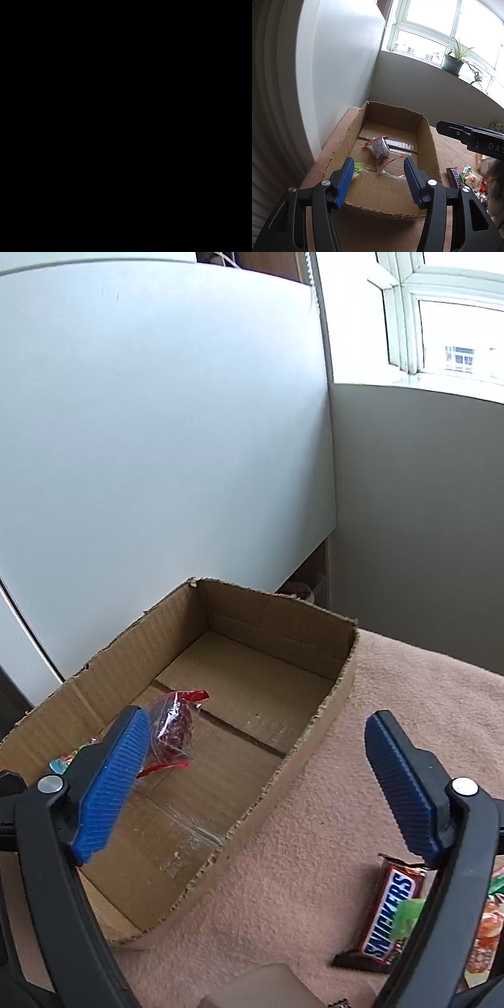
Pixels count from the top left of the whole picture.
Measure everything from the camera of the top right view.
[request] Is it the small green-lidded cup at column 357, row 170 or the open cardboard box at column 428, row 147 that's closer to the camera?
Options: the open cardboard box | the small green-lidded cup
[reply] the small green-lidded cup
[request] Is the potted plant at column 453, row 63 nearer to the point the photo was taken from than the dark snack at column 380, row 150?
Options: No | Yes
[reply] No
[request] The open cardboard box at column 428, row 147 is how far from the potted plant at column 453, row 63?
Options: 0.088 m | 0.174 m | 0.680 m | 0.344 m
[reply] 0.680 m
